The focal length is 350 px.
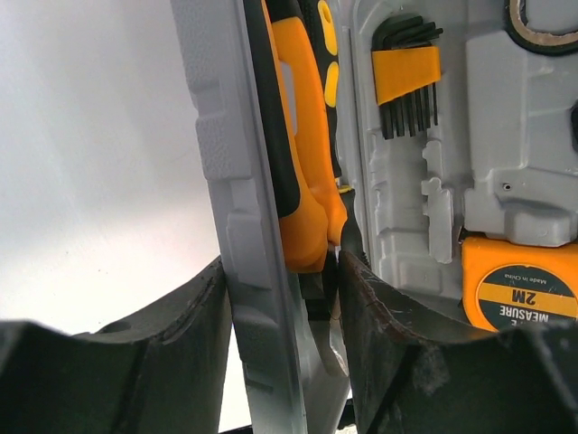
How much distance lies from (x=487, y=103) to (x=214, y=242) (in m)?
0.17

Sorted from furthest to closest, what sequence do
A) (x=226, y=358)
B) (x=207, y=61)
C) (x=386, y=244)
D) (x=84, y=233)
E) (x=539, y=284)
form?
1. (x=84, y=233)
2. (x=386, y=244)
3. (x=539, y=284)
4. (x=226, y=358)
5. (x=207, y=61)

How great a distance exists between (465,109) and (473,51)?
1.01 inches

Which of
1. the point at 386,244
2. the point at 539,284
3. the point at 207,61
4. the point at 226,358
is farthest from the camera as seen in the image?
the point at 386,244

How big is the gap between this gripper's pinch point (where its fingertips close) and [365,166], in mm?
65

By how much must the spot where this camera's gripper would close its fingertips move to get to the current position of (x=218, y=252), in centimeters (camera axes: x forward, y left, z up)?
(8.4, 4.7, -0.5)

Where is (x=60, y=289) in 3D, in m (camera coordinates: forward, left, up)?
(0.243, 0.161, -0.050)

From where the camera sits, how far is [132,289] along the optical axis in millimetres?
241

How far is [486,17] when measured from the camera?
0.500ft

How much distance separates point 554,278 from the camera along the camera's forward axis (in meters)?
0.16

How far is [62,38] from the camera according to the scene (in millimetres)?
202

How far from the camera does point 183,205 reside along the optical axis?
0.23 metres

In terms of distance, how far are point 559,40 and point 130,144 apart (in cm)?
22.3

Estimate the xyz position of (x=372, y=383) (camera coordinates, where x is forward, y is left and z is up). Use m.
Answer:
(0.086, -0.020, -0.041)

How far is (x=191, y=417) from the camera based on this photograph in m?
0.08

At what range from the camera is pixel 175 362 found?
0.228 ft

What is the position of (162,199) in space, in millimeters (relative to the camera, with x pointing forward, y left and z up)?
(225, 83, 12)

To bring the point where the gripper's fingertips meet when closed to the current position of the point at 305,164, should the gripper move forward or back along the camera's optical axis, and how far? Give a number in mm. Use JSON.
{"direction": "back", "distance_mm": 24}

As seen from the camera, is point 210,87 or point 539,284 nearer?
point 210,87

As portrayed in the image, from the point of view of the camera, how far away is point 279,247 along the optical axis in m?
0.10

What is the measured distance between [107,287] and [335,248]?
18.4cm

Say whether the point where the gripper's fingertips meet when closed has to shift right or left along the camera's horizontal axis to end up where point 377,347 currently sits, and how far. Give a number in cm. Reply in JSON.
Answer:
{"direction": "right", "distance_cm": 2.2}

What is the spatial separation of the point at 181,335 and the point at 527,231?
0.16 metres

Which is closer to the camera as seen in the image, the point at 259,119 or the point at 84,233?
the point at 259,119

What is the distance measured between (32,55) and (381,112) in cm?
20.5

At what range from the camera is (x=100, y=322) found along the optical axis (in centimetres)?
24.8

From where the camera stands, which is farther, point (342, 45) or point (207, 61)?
point (342, 45)
